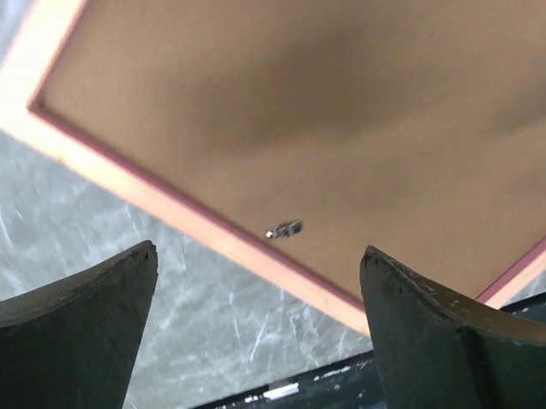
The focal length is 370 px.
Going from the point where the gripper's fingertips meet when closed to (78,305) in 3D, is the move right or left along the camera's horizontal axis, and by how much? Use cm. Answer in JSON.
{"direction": "left", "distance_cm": 4.1}

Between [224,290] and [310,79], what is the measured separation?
151 mm

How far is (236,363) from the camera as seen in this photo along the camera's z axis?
0.291 metres

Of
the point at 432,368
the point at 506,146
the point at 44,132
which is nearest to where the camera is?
the point at 432,368

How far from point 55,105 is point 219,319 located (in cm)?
17.4

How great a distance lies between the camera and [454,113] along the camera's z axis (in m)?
0.216

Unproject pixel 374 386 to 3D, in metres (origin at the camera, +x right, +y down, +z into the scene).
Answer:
(0.091, 0.162, 0.323)

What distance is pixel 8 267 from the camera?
22.8 centimetres

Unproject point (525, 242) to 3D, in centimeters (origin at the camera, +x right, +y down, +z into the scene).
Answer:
(18.4, 2.8, 26.5)

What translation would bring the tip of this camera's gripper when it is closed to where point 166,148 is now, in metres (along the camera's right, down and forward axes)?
(-0.052, -0.049, 0.050)

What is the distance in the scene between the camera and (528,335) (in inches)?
2.46

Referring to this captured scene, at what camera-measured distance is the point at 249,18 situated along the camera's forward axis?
0.597 ft

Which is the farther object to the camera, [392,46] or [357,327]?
[357,327]

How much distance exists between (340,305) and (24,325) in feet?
0.701

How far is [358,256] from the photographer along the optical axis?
9.81 inches

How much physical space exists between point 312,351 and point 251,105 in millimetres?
203

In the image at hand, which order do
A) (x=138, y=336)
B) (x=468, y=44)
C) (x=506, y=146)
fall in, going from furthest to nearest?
(x=506, y=146) > (x=468, y=44) > (x=138, y=336)

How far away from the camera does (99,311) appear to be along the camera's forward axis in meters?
0.098

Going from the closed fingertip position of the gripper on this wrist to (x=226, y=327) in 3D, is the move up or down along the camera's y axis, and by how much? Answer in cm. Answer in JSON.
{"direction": "down", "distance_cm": 7.3}

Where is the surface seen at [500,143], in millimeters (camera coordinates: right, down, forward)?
(142, -38, 228)

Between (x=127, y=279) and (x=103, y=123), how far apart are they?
105 mm

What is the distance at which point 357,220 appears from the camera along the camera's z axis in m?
0.238

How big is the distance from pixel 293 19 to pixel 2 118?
147 mm

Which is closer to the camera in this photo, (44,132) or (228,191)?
(44,132)

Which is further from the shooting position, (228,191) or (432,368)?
(228,191)

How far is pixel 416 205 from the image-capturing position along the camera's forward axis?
239 millimetres

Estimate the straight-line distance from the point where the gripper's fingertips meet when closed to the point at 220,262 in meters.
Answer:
0.105
